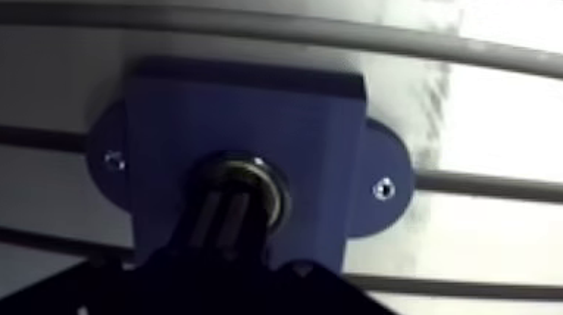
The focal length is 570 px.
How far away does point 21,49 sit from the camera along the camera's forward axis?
0.19 m

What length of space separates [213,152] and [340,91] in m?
0.04

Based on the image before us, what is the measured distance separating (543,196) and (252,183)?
0.12m

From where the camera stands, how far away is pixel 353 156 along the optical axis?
6.84 inches

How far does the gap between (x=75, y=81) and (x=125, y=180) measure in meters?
0.04

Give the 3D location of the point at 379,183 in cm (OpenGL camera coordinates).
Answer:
(3.4, -0.9, -19.5)

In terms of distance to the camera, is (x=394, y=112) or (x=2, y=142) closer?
(x=394, y=112)

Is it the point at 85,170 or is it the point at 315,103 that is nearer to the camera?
the point at 315,103

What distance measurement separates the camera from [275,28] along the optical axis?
7.34 inches

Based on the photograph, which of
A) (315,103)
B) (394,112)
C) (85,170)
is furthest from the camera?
(85,170)

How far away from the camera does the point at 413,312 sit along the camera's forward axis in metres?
0.23

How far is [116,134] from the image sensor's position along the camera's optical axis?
19.5 cm

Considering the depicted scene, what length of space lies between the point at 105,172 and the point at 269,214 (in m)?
0.07

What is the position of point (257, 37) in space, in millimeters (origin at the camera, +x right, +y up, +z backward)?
(-8, 40, -187)

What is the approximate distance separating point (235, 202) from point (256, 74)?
0.04 meters

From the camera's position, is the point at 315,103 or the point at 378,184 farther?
the point at 378,184

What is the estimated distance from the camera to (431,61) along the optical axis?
0.18m

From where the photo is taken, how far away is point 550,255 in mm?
212

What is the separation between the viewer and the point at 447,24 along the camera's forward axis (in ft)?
0.58

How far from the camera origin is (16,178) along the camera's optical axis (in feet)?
0.72

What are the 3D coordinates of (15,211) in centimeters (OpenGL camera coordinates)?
(-11.6, -2.3, -22.6)

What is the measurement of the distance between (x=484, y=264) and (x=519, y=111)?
6.7 centimetres

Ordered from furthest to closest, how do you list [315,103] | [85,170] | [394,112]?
[85,170], [394,112], [315,103]
